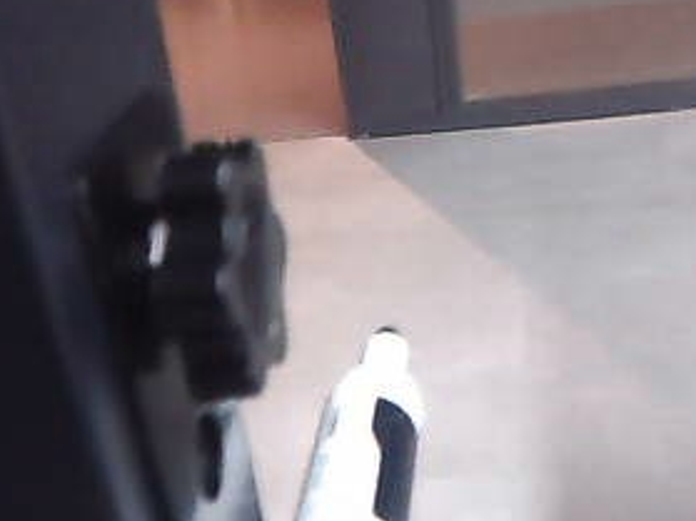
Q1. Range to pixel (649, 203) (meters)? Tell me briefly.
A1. About 2.49 m.

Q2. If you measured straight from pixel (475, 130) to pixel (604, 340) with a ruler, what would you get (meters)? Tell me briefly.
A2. I'd say 1.24 m.

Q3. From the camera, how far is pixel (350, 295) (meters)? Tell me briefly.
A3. Around 2.26 m.

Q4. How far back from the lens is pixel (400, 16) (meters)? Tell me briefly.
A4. Close to 2.96 m.

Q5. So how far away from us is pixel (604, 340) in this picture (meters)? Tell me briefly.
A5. I'd say 1.95 m.

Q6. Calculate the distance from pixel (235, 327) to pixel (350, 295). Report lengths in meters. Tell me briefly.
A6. Approximately 2.16 m.

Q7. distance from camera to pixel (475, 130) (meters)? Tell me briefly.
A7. About 3.09 m.

